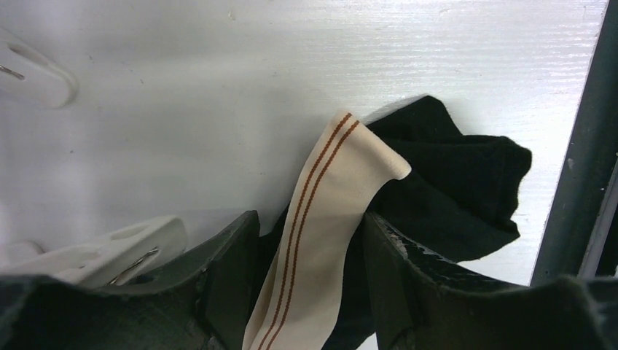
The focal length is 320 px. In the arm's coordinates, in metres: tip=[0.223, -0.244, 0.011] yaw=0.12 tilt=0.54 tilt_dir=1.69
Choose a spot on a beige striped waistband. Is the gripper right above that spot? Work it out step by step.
Beige striped waistband: pixel (328, 212)
Going straight down, the gripper lands at: (310, 215)
Error right in the picture ≈ 0.008 m
Error up in the picture ≈ 0.009 m
Picture right, in the arm's axes = (cos(yaw), sin(yaw)) = (cos(0.12), sin(0.12)) = (0.993, 0.120)
Picture up, in the arm's axes = (-sin(yaw), cos(yaw)) = (-0.120, 0.993)
Move = error right × picture right + error up × picture up = 0.008 × (0.993, 0.120) + 0.009 × (-0.120, 0.993) = (0.007, 0.010) m
Target = tip + move = (0.223, -0.244) + (0.007, 0.010) = (0.230, -0.234) m
Distance to move = √(0.007² + 0.010²) = 0.012 m
Lined up (within 0.02 m)? 0.012 < 0.02, so yes
